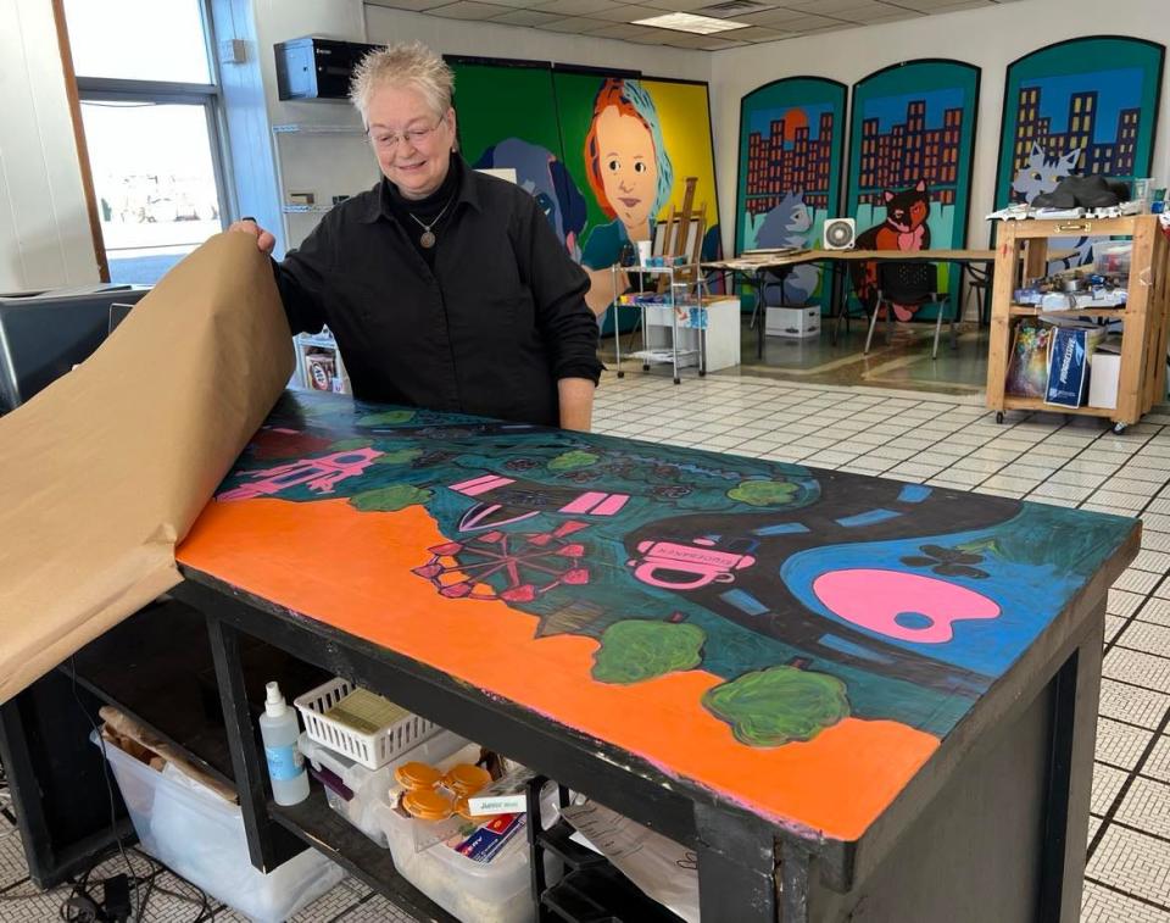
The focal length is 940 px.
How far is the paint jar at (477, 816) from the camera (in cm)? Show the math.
Opposite edges: (457, 816), (492, 814)
Real span: about 5.3 cm
Span in pixels = sqrt((492 - 457)^2 + (816 - 814)^2) = 35 px
Distance from the camera = focal length * real span / span in pixels = 940 * 5.3 / 35 = 142.3 cm
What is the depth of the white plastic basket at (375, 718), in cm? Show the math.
Opposite edges: (297, 697), (412, 750)
Real span: about 19.9 cm
Span in pixels = sqrt((412 - 297)^2 + (750 - 697)^2) = 127 px
Distance from the camera = focal length * real span / span in pixels = 940 * 19.9 / 127 = 147.3 cm
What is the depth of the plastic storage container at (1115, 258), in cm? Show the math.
Opposite edges: (1093, 259), (1130, 259)
Real span: about 21.4 cm
Span in pixels = 1130 - 1093 = 37 px
Distance from the camera = focal length * real span / span in pixels = 940 * 21.4 / 37 = 543.7 cm
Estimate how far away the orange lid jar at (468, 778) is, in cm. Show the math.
Opposite edges: (443, 780), (492, 780)
Real span: about 7.8 cm
Span in pixels = 492 - 443 = 49 px
Distance from the camera = focal length * real span / span in pixels = 940 * 7.8 / 49 = 149.6 cm
